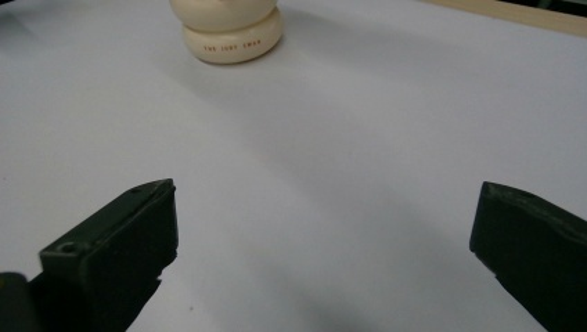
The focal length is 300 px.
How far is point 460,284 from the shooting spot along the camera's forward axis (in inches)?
5.67

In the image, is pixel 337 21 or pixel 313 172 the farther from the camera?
pixel 337 21

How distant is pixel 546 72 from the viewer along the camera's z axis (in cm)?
24.1

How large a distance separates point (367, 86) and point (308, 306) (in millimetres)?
181

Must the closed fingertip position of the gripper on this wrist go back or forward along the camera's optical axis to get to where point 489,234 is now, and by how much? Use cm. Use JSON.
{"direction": "back", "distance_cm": 3.3}

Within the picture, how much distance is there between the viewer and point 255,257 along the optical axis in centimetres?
16.5

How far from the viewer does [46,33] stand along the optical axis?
1.287ft

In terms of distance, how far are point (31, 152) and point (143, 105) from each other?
0.093 meters

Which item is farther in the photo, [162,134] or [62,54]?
[62,54]

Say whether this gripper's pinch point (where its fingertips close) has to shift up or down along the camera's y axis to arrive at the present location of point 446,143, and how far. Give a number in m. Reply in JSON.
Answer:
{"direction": "up", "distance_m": 0.022}

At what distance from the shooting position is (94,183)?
0.701ft

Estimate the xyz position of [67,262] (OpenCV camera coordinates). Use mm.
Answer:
(-41, 18, 55)

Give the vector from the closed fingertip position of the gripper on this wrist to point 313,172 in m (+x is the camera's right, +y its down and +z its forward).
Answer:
(0.005, -0.002, 0.087)

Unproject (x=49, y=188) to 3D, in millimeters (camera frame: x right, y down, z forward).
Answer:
(-176, 17, 215)

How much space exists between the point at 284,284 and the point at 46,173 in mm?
203

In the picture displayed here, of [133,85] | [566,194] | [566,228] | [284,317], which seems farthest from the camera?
[133,85]

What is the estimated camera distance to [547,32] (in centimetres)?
28.2

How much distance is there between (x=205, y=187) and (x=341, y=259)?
0.328 feet

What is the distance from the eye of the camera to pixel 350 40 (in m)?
0.304

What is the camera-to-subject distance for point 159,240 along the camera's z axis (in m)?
0.077

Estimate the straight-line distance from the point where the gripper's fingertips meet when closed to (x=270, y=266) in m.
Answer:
0.071

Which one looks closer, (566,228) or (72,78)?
(566,228)

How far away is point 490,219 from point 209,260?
138 millimetres

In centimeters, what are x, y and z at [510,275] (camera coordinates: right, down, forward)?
(5.5, 2.8, 7.5)

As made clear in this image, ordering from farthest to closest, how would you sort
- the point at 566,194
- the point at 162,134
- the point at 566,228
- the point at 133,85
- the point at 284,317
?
1. the point at 133,85
2. the point at 162,134
3. the point at 566,194
4. the point at 284,317
5. the point at 566,228

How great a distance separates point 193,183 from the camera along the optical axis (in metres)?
0.204

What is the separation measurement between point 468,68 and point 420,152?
0.115 metres
